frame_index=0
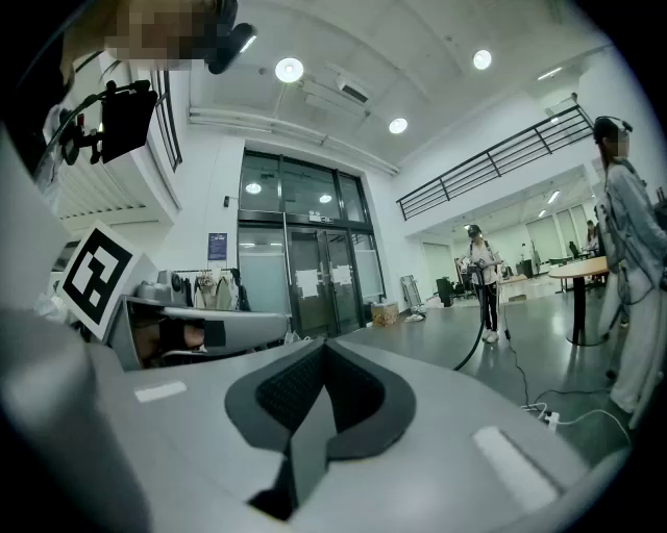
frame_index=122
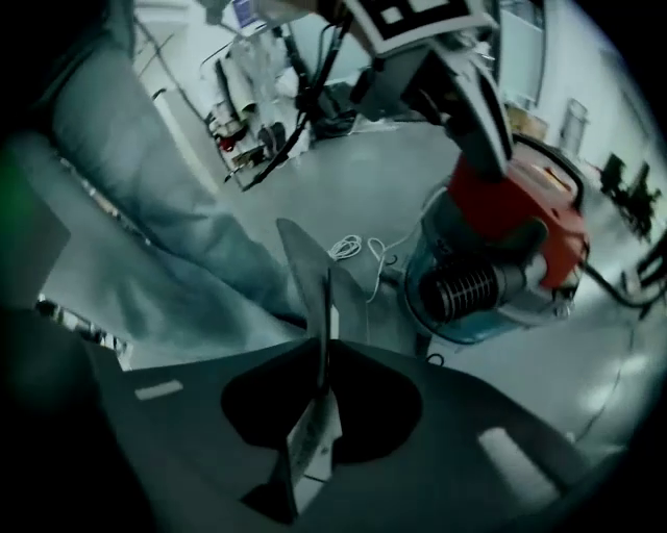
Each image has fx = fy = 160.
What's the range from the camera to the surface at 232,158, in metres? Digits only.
1.92
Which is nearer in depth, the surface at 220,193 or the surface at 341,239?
surface at 341,239
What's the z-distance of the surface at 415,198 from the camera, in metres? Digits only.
0.75
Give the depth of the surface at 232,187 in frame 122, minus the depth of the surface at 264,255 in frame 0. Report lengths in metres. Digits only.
-1.45
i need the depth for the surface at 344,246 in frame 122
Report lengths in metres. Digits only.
0.67
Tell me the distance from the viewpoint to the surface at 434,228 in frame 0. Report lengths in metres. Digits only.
4.61
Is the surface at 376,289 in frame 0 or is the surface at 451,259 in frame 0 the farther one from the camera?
surface at 451,259 in frame 0
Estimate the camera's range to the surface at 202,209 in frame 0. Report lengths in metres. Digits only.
2.22
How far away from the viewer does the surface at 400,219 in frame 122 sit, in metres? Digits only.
0.69
